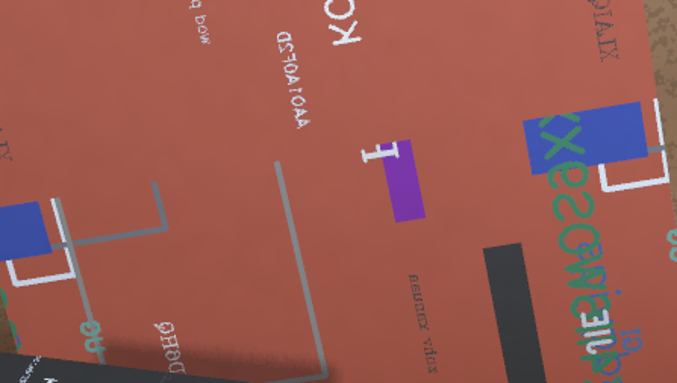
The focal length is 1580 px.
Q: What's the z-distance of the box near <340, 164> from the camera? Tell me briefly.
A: 44.6 cm.
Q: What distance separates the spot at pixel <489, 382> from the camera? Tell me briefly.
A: About 46.3 cm.
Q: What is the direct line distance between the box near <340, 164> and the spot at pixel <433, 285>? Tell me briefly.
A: Best guess: 4.5 cm.
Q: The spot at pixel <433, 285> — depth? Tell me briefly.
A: Somewhere near 45.5 cm.
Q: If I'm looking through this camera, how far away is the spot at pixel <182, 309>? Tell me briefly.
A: The depth is 46.6 cm.
